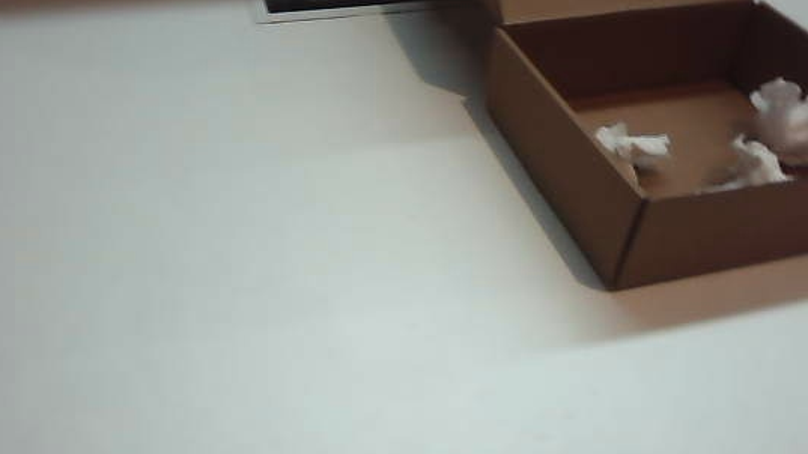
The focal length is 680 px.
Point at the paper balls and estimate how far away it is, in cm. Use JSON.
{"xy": [796, 122], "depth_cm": 43.3}
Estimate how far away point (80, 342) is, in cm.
33.5
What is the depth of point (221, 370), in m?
0.327
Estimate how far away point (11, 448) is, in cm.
29.5
